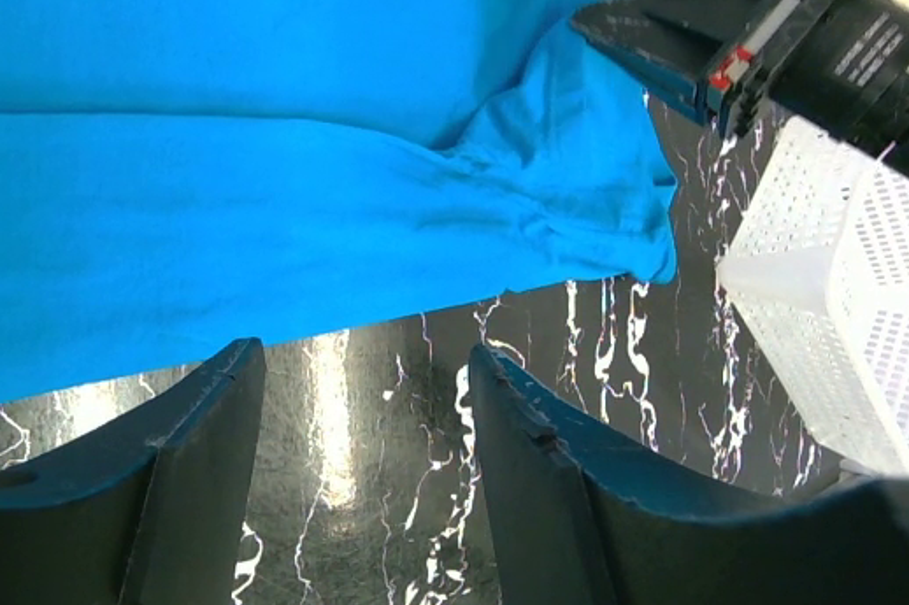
The along-axis distance from the fingertips to the blue cloth at <158, 100> works out to 15.9 centimeters.
The side offset from the fingertips to the blue cloth at <158, 100> works out to 9.0 centimeters to the left.
